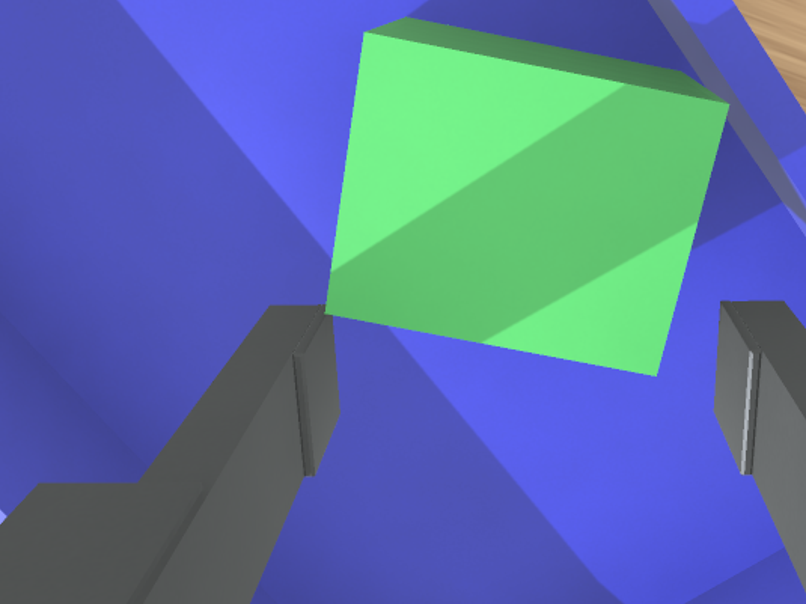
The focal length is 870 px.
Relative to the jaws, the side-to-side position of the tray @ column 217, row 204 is seven centimetres left.
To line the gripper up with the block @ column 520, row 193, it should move zero centimetres left and three centimetres up.
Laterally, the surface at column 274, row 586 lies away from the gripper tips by six centimetres left.
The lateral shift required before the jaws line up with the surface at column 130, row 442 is ten centimetres left.
